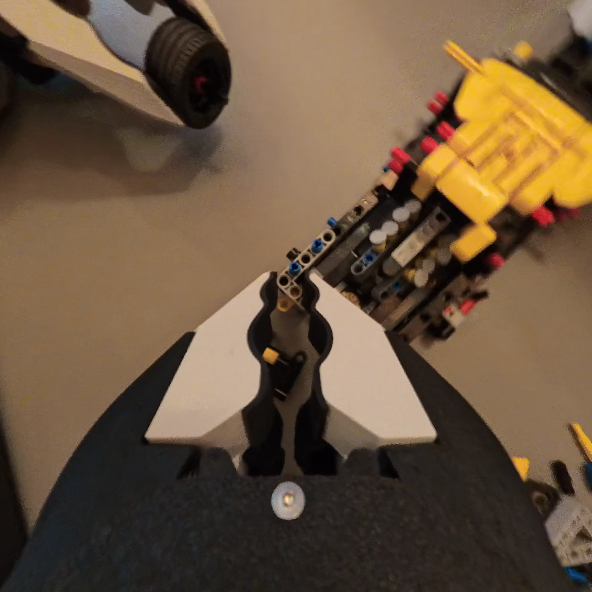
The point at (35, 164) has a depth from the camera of 204 mm.
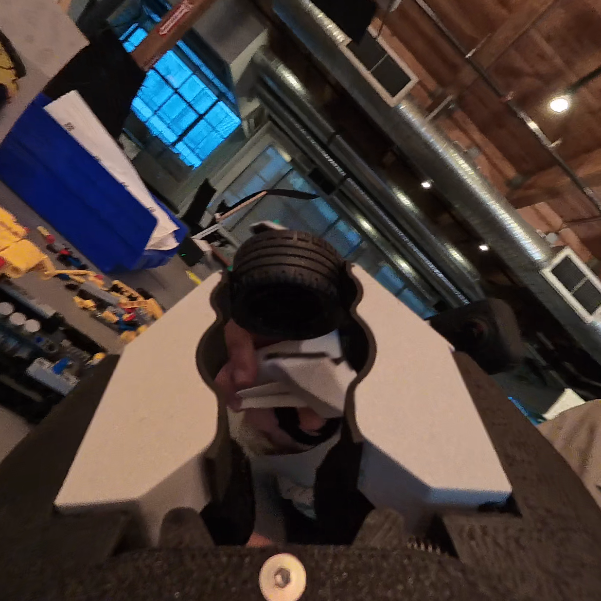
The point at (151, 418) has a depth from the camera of 75 mm.
